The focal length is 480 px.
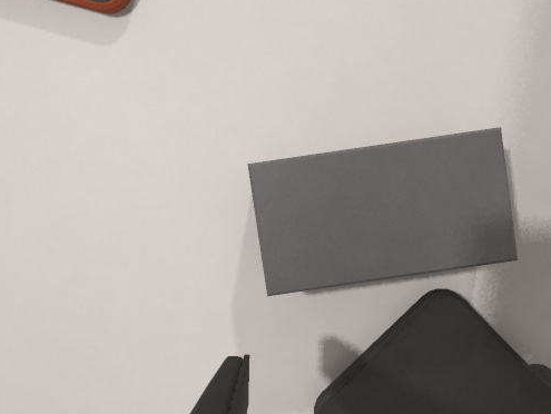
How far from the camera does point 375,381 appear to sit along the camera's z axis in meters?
0.187

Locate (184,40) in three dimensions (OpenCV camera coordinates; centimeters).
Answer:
(-3.6, -6.6, 18.9)

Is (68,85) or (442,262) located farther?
(68,85)

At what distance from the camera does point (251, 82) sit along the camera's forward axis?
18.9 cm

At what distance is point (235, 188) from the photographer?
0.192 meters

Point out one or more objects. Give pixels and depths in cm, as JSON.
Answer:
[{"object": "block", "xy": [383, 212], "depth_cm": 15.6}]

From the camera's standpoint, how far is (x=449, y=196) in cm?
15.5

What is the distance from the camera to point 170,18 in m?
0.189

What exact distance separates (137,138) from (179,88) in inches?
1.03

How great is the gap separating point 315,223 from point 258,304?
5.5 centimetres

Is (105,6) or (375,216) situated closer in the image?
(375,216)

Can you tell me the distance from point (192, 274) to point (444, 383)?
108 mm

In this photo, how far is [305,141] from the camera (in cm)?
19.0

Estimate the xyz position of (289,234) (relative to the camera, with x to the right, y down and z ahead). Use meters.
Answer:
(0.005, 0.009, 0.158)

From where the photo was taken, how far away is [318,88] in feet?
0.616

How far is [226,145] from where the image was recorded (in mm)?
191

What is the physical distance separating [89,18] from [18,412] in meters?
0.161

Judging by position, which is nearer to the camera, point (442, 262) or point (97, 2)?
point (442, 262)
